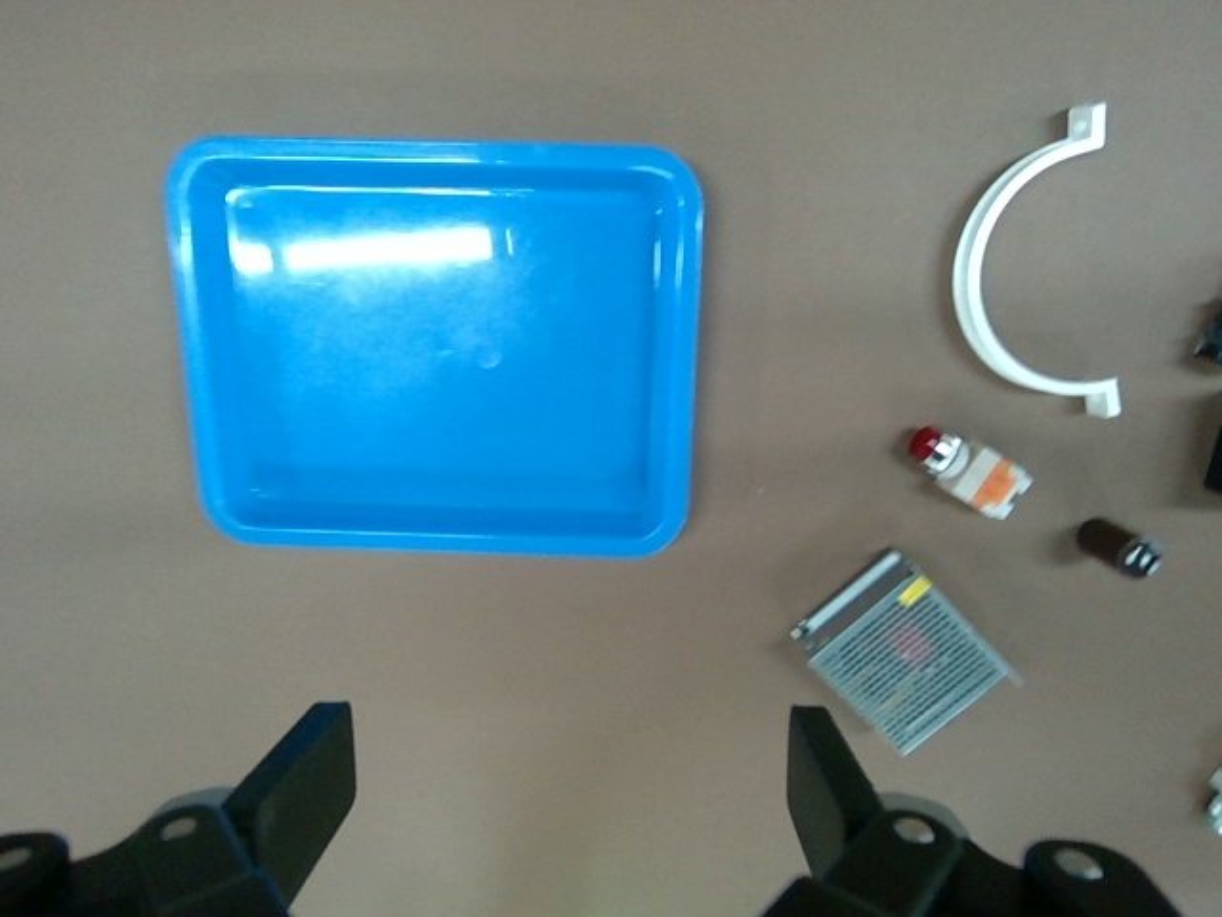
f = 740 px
1. Tapping the capacitor at column 1121, row 549 on its left edge sends it which way, toward the centre or away from the centre of the image?
Away from the centre.
2. Swinging the camera left or right: which one points it more away from the capacitor at column 1121, row 549?
Left.
